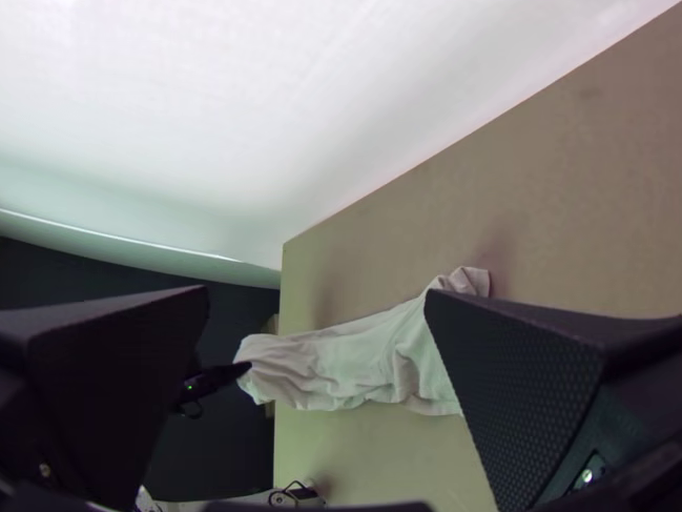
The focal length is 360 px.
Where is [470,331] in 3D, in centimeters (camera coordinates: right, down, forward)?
(3.3, 2.0, 8.7)

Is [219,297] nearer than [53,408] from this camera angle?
No

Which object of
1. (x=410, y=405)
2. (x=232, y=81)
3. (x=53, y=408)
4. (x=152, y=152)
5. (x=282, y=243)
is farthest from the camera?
(x=282, y=243)

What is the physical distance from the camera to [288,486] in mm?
775

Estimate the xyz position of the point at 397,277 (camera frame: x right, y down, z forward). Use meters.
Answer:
(0.094, 0.036, 0.594)

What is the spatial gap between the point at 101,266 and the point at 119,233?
0.669 metres

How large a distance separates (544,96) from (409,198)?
0.935 ft

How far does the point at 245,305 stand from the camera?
1946 mm

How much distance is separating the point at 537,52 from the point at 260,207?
68.1 centimetres

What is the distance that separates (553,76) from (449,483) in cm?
55.0

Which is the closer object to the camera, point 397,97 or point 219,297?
point 397,97

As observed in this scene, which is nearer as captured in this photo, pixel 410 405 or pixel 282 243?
pixel 410 405

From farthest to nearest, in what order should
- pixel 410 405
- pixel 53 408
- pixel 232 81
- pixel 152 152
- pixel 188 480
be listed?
pixel 188 480 > pixel 152 152 > pixel 410 405 > pixel 232 81 > pixel 53 408

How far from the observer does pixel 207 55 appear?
0.381 metres

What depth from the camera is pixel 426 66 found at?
40.0 cm

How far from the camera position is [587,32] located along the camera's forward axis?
0.290 m

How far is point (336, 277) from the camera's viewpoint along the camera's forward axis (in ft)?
2.520

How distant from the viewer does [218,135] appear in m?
0.556

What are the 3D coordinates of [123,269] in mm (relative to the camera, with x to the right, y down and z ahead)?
(-1121, 104, 1637)

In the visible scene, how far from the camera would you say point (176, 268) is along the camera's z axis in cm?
157.8

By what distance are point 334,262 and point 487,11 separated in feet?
1.902

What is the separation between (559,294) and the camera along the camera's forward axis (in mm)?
341

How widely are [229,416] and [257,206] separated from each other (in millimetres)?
1392
